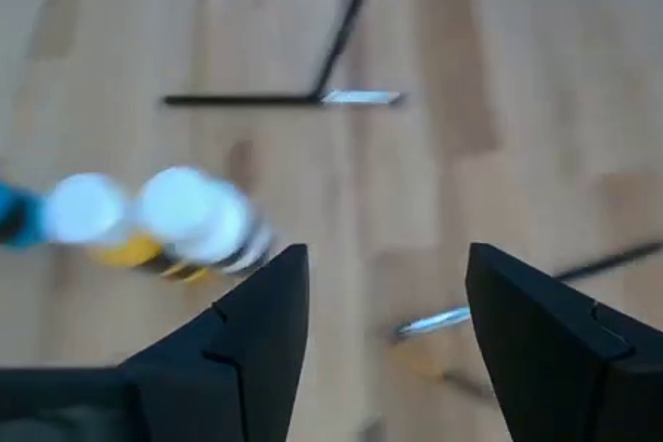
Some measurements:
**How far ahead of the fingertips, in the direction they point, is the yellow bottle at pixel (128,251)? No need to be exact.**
About 7 centimetres, forward only.

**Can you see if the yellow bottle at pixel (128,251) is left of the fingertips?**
Yes.

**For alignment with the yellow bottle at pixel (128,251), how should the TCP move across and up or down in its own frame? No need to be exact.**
Move the gripper 10 centimetres to the left and 4 centimetres down.

